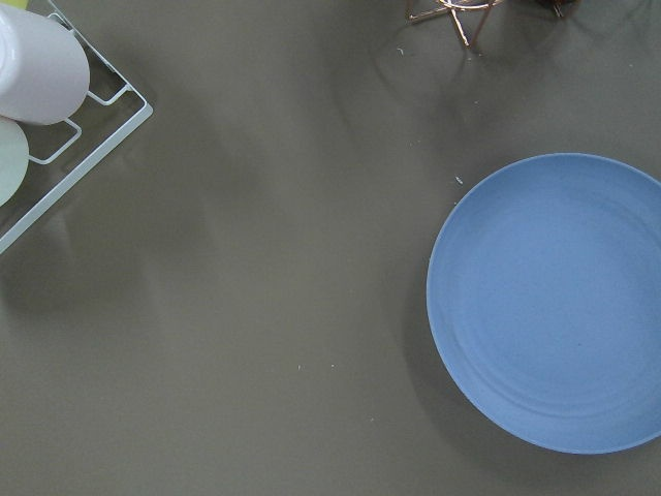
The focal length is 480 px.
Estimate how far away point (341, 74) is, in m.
0.426
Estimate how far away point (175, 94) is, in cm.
42.8
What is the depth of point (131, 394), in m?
0.388
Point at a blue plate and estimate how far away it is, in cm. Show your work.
Location: (558, 311)
Endpoints: (543, 155), (543, 446)
Apparent span = 446 − 155 = 291 px
Actual span ≈ 22.2 cm
Distance from the camera = focal length × actual span / apparent span = 480 × 22.2 / 291 = 36.6 cm
